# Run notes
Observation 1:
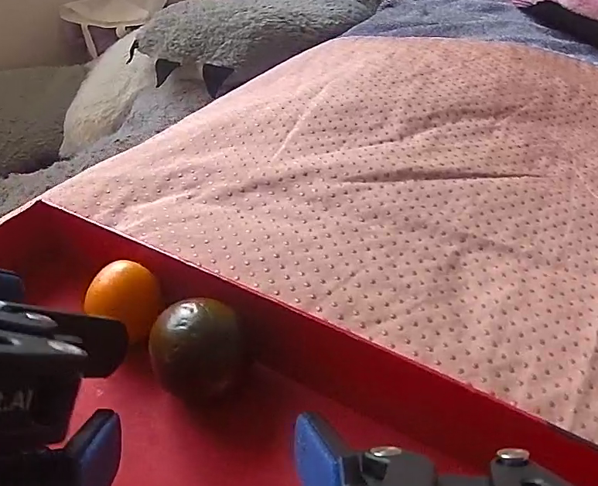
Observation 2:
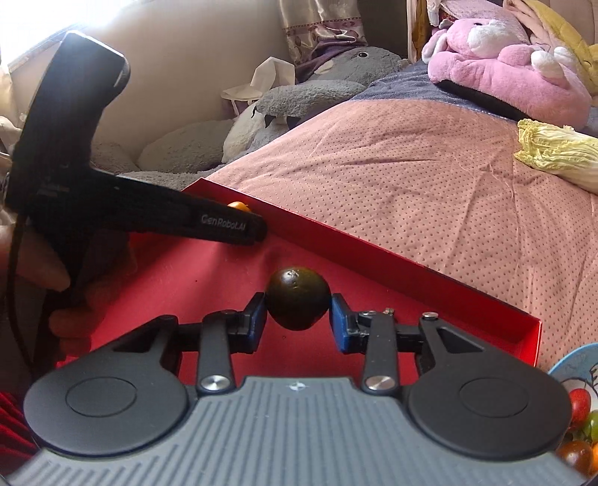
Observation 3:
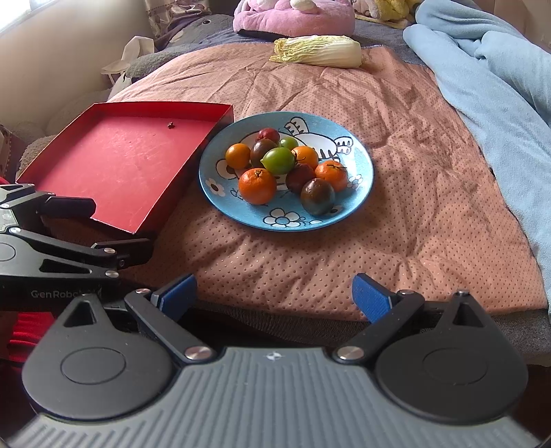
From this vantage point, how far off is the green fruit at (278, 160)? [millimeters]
About 265 mm
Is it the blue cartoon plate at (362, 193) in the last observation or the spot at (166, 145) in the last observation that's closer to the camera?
The blue cartoon plate at (362, 193) in the last observation
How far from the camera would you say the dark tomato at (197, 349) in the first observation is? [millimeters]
About 191 mm
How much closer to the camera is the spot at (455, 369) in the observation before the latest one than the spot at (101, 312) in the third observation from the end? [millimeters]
154 mm
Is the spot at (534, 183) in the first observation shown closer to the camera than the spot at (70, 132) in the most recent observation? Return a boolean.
True
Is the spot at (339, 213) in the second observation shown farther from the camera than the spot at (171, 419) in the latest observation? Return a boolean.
True
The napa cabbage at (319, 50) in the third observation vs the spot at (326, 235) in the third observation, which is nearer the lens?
The spot at (326, 235) in the third observation
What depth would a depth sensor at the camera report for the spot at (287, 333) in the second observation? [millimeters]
About 184 mm
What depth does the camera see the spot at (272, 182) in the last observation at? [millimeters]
About 270 mm
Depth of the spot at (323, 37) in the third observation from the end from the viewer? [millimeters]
About 816 mm
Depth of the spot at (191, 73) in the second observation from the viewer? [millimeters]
About 996 mm
